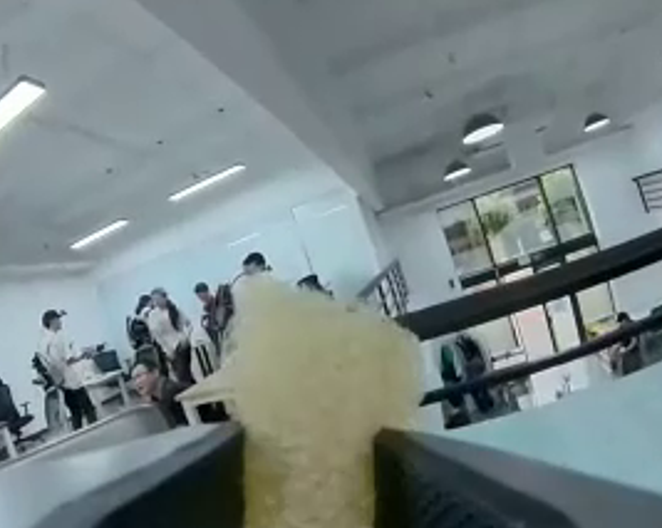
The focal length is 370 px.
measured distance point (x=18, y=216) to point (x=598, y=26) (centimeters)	875.5
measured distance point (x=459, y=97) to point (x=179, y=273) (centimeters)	510.7
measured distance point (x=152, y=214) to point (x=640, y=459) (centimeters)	635.3
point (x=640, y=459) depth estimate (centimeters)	46.8
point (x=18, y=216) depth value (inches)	174.0
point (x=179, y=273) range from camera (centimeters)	557.0
